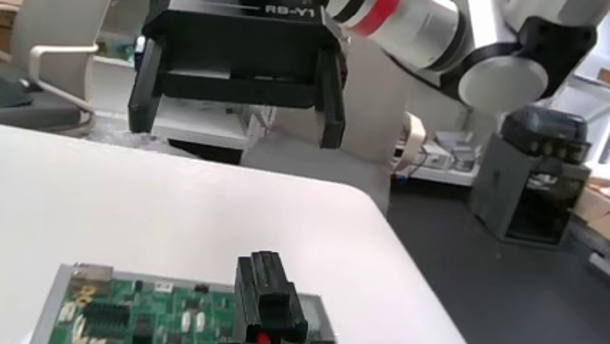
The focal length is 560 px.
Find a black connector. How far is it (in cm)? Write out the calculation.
Position in the image: (262, 294)
Edges: (236, 296), (297, 296)
Size in the image = 297 - 236 = 61 px
Actual size ≈ 1.3 cm
Depth = focal length * actual size / size in the image = 560 * 1.3 / 61 = 11.9 cm
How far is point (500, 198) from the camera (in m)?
2.659
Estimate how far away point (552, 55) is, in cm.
47.4
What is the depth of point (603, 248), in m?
2.621
